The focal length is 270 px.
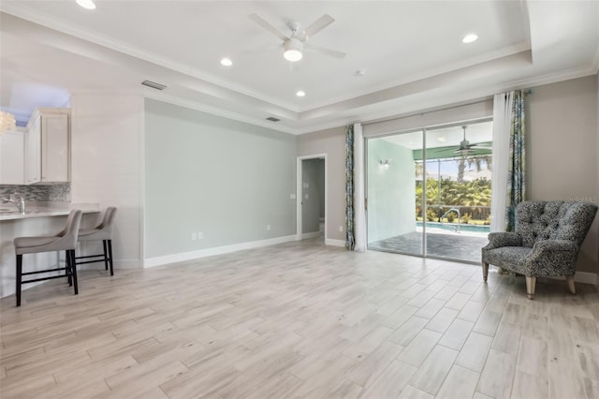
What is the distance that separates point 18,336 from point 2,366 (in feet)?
1.67

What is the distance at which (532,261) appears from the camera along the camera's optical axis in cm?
307

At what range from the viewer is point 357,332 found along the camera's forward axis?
232 centimetres

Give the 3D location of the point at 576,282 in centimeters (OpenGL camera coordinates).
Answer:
(384, -115, -368)

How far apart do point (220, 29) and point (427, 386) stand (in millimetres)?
3969

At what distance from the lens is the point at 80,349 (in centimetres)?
207

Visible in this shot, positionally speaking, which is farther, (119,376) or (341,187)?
(341,187)

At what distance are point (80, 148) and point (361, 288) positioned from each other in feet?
16.0

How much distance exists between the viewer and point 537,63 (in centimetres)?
345

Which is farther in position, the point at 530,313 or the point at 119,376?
the point at 530,313

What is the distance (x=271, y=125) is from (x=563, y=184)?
538 cm

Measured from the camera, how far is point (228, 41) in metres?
3.45

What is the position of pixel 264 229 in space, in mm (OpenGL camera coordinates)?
(-840, -728, -6355)

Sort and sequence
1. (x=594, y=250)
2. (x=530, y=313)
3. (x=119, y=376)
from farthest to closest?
(x=594, y=250), (x=530, y=313), (x=119, y=376)

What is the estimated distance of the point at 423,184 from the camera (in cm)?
520

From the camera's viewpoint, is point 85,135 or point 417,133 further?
point 417,133

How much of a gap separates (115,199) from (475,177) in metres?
6.52

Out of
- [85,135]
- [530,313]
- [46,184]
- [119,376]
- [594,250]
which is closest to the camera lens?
[119,376]

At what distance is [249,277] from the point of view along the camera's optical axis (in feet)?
12.8

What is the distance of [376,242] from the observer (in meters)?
6.18

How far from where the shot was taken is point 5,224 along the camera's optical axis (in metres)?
3.15

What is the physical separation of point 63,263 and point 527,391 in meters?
5.70

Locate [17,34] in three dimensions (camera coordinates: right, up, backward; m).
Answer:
(-3.00, 1.76, -2.82)
